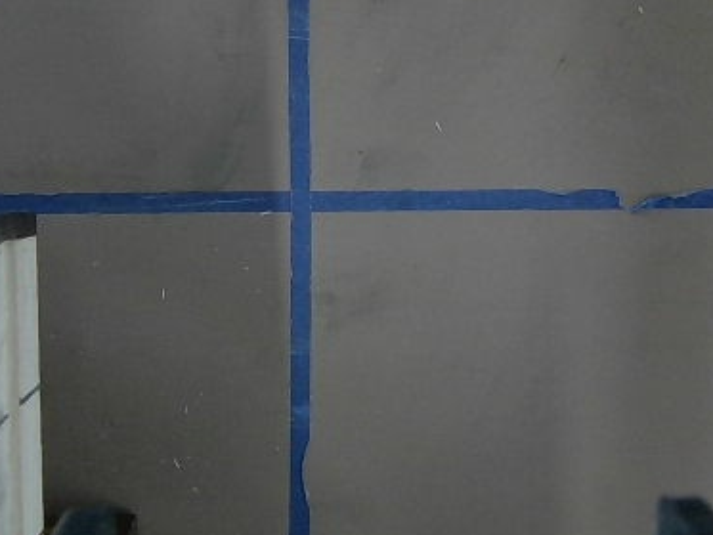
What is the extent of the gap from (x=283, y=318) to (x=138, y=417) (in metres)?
0.09

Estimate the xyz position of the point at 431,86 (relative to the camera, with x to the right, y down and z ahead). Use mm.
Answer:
(35, -84, 412)

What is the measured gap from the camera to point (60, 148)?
1.320 ft

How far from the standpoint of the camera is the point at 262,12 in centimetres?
39.8

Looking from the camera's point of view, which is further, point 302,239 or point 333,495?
point 333,495

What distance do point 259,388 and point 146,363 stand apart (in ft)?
0.18

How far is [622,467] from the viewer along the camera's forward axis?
459 millimetres

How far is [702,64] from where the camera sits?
1.381ft

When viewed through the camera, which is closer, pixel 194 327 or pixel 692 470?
pixel 194 327

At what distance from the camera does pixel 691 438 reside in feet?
1.51

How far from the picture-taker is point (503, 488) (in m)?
0.46

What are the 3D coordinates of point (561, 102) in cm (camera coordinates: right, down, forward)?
(9.6, -7.8, 41.9)

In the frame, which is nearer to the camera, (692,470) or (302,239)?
(302,239)

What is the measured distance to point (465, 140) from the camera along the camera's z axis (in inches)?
16.48

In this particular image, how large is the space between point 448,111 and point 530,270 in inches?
3.42

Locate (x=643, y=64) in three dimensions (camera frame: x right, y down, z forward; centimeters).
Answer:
(13.5, -9.6, 41.8)

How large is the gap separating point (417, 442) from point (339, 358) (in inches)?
2.29

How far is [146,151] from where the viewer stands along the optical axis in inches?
16.00

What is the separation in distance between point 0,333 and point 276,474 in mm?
201

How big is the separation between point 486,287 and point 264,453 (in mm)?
135

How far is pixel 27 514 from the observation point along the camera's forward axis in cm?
29.8
